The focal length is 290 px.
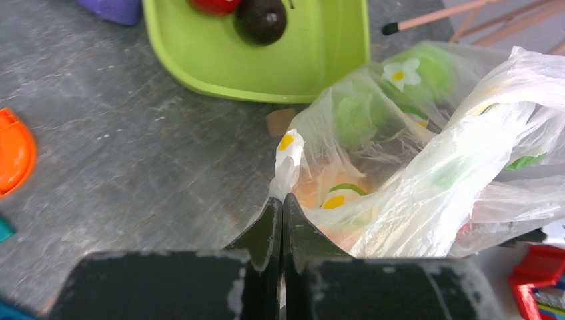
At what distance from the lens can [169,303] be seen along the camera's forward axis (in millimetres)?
30

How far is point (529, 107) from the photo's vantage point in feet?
0.519

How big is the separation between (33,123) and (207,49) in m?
0.199

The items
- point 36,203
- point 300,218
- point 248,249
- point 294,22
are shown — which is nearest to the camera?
point 248,249

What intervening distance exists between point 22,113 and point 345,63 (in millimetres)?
379

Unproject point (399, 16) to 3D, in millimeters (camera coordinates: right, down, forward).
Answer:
(215, -279, 550)

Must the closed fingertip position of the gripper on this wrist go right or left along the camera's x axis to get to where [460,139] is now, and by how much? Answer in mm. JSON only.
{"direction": "right", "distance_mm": 92}

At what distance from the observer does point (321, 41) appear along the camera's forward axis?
17.61 inches

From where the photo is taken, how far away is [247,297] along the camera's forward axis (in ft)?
0.120

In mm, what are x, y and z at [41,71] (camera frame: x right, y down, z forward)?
(-246, -90, 286)

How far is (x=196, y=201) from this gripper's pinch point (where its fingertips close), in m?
0.225

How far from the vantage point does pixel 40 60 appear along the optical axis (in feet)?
0.941

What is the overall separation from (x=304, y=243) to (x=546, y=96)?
16.3 cm

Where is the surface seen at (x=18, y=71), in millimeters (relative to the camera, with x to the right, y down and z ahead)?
(-261, -87, 278)

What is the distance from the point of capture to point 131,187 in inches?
12.37

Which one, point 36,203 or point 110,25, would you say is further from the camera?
point 110,25

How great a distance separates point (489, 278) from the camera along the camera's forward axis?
60.5 centimetres

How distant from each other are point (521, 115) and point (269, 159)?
28.4 centimetres

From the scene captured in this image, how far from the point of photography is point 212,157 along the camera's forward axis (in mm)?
359

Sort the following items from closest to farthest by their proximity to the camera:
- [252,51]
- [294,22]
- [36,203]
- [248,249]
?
[248,249] < [36,203] < [252,51] < [294,22]

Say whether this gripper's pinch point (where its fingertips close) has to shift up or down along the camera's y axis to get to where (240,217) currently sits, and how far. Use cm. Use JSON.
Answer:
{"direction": "down", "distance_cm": 5.3}

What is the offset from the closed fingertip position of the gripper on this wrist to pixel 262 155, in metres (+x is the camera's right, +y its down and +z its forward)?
(-0.031, -0.027, 0.242)

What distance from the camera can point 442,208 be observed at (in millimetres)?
153

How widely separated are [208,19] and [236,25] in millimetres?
38

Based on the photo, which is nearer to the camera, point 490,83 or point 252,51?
point 490,83

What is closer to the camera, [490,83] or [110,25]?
[490,83]

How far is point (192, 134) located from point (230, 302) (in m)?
0.341
